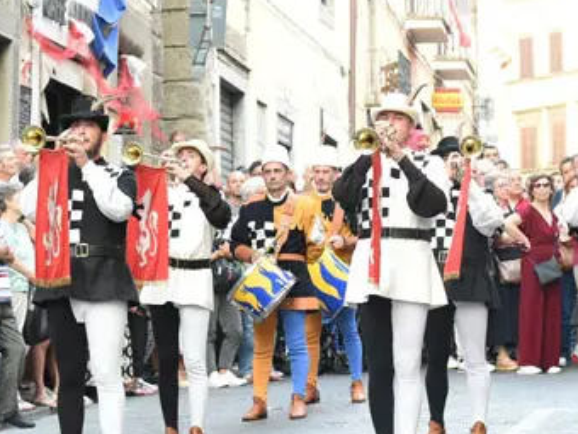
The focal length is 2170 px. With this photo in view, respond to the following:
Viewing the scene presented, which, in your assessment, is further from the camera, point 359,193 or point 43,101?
point 43,101

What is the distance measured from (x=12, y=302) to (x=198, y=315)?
274cm

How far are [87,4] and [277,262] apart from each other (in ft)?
28.6

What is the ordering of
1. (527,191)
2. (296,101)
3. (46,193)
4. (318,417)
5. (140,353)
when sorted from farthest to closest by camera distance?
1. (296,101)
2. (527,191)
3. (140,353)
4. (318,417)
5. (46,193)

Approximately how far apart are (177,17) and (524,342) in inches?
350

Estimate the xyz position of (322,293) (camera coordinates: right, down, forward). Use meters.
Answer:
(0.24, 0.55, 15.55)

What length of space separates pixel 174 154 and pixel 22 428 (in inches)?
123

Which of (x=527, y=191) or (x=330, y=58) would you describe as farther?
(x=330, y=58)

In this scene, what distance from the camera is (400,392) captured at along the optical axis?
35.9 ft

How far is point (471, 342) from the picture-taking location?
12891 millimetres

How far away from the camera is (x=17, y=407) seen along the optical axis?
15159mm

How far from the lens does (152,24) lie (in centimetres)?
2684

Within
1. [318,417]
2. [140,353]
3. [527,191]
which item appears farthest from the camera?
[527,191]

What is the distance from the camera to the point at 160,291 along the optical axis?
497 inches

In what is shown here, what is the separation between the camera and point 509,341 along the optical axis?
69.4 ft

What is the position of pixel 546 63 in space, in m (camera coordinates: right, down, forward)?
(9.46, -5.62, 79.35)

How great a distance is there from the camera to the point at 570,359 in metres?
21.2

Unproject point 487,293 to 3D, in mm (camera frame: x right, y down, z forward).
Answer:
(1193, 462, 13052)

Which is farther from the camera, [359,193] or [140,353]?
[140,353]

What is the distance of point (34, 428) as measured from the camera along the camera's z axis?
586 inches

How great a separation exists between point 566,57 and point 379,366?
2700 inches

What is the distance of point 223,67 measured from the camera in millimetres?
28338

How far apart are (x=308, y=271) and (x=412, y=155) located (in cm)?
448
